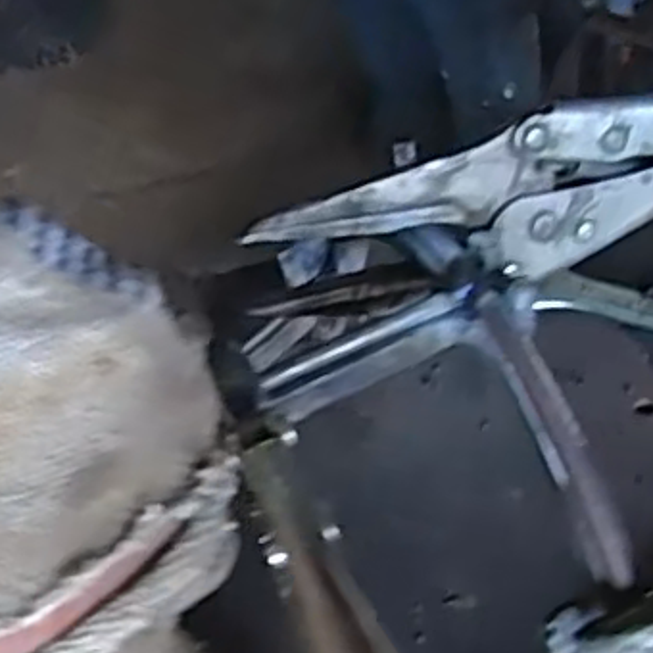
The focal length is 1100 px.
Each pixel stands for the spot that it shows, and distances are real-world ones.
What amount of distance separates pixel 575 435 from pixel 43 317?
120 millimetres

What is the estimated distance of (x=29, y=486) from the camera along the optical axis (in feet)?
0.61

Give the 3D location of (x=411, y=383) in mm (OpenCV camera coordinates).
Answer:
(34, 22, 427)

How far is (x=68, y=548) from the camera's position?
188 mm

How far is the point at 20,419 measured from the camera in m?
0.19

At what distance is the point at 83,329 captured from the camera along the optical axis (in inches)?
7.70

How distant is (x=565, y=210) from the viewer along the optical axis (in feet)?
1.00

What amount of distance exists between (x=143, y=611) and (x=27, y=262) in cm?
6.4

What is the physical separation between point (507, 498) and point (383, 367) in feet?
0.43

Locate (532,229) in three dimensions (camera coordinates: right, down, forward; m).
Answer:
(0.058, -0.027, 0.304)

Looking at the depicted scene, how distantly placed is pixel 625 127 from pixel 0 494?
196 mm

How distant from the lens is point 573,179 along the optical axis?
30.6cm

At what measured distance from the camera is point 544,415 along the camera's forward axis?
24.9 centimetres

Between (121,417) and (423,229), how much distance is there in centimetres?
12.4

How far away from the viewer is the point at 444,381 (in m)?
0.42

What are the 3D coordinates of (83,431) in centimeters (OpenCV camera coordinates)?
(-4.1, 1.8, 19.1)

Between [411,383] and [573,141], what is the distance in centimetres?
15.4

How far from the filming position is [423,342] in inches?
10.82
